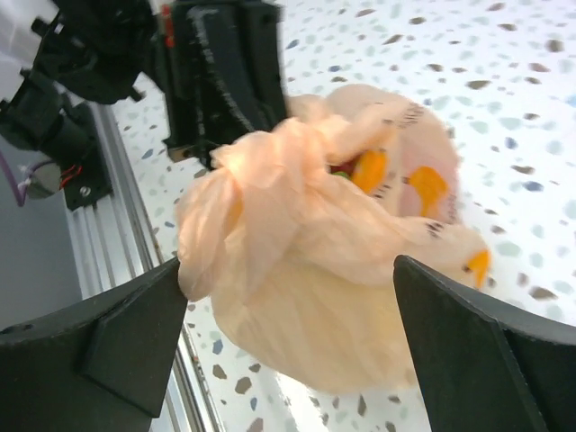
[request] As seen in the photo, which lies farther from the camera: the point at (512, 140) or the point at (538, 367)?
[reply] The point at (512, 140) is farther.
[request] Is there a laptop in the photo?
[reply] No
[request] Which is the far one, the spot @ (270, 153) or the bag @ (315, 270)?
[reply] I'd go with the bag.
[request] I want to know how far the point at (50, 409) is from the camera.
[reply] Its depth is about 66 mm.
[request] Estimate the depth separation of the point at (555, 198) relative to the point at (346, 132).
[reply] About 166 mm.
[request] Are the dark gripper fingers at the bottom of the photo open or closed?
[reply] Open
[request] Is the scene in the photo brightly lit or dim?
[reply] Brightly lit
